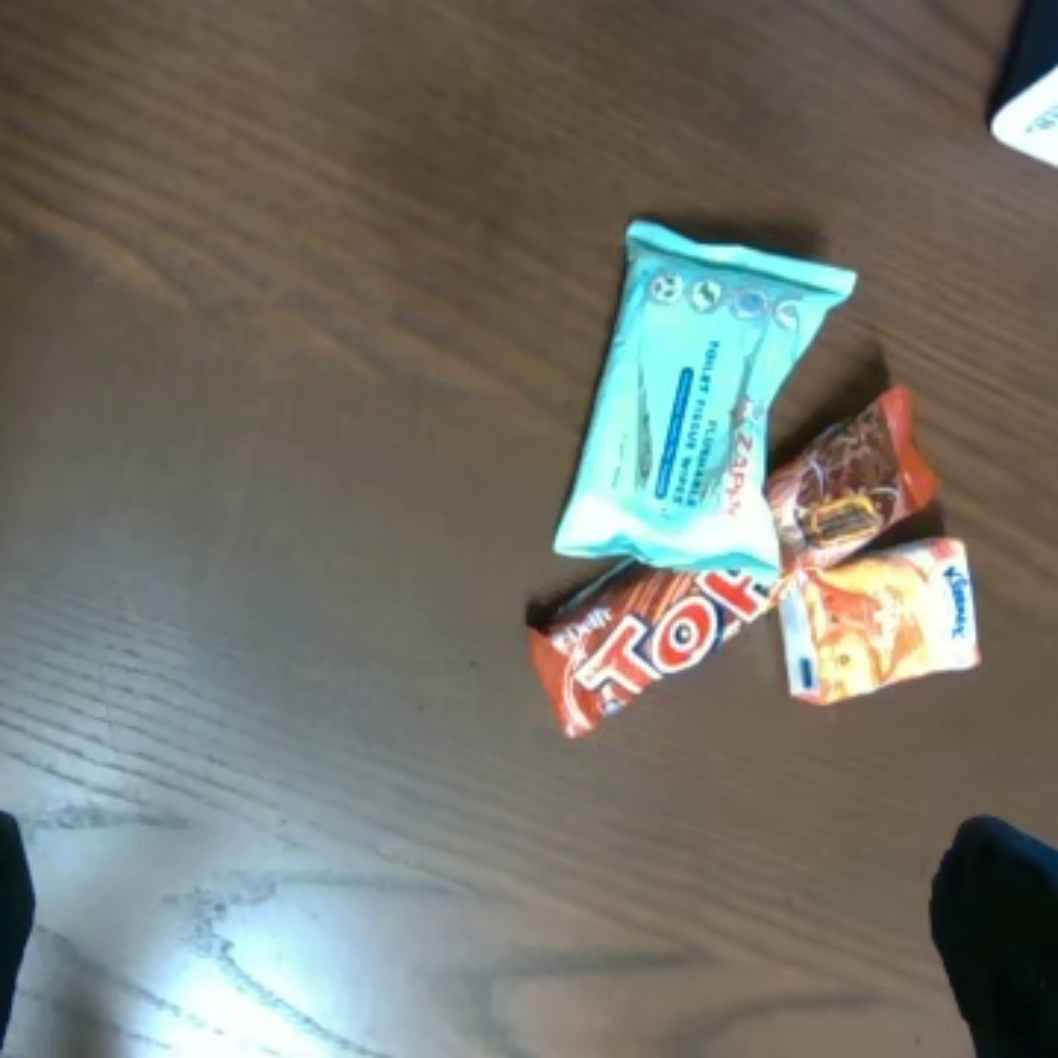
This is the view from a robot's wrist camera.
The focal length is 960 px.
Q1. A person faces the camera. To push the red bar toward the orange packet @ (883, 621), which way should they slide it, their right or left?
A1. Left.

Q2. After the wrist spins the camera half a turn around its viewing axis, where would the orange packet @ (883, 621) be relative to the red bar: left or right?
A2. Left.

